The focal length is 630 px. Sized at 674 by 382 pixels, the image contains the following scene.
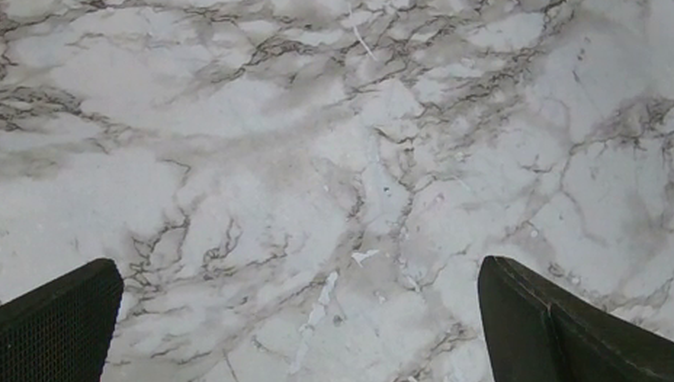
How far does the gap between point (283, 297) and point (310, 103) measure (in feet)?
0.373

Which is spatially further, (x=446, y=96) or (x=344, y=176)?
(x=446, y=96)

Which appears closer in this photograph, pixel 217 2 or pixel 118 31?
pixel 118 31

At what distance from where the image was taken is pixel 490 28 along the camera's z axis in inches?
17.50

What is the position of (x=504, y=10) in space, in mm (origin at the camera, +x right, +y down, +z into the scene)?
(121, -130, 454)

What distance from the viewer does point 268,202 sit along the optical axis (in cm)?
34.7

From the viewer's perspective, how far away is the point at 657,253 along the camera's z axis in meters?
0.471

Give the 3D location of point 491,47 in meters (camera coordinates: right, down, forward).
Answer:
(0.108, -0.101, 0.441)

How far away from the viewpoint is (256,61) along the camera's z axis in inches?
14.23

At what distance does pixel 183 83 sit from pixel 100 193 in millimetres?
75

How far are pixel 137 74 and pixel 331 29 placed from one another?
0.405ft

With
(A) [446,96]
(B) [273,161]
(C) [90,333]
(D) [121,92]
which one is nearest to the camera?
(C) [90,333]

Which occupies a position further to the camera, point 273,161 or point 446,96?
point 446,96

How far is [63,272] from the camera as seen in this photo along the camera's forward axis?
0.296m

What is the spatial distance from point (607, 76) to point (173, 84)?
0.335m

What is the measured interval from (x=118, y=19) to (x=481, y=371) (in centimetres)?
29.2

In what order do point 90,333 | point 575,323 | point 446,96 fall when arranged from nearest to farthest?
point 575,323, point 90,333, point 446,96

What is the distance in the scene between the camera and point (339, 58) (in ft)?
1.265

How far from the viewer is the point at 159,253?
31.6cm

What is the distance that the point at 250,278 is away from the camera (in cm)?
33.4

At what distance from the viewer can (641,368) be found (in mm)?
81

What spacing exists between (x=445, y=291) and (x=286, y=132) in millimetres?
136

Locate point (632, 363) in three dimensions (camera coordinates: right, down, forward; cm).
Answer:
(3.9, 2.3, 8.3)
